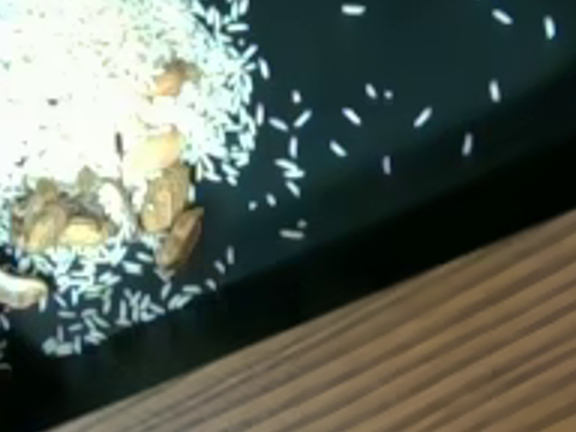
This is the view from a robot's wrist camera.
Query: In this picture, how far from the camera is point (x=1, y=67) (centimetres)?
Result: Looks like 31.1 cm.
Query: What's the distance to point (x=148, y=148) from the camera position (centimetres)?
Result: Approximately 31.3 cm.
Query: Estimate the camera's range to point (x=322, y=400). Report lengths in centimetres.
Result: 34.2 cm.
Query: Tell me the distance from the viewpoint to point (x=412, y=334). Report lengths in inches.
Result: Point (x=412, y=334) sits about 13.1 in away.
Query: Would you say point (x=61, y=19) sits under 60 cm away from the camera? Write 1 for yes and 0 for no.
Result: 1
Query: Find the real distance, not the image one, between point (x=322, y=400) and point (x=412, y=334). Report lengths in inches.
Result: I get 1.5 in.
